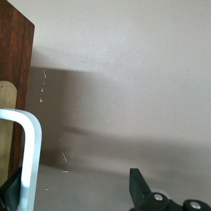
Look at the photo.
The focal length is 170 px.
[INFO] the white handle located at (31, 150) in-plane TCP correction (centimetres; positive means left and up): 3.3, 3.4
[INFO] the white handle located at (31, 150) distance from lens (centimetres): 12.5
